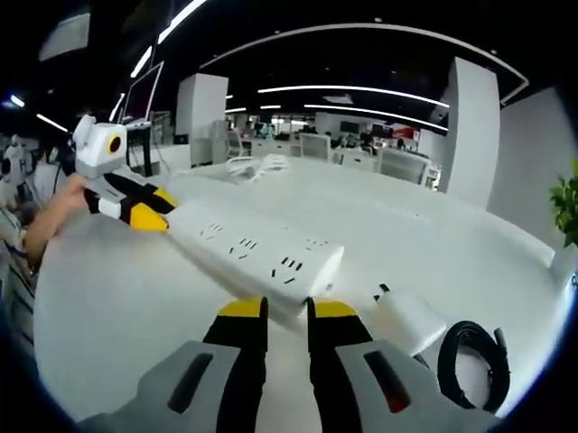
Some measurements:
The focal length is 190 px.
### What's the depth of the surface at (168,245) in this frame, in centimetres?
20.0 cm

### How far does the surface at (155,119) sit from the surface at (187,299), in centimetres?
607.2 cm

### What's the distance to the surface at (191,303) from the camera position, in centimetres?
13.3 cm

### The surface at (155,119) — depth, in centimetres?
401.6 cm

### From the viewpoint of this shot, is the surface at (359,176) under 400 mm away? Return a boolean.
false

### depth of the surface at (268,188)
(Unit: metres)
0.434 m

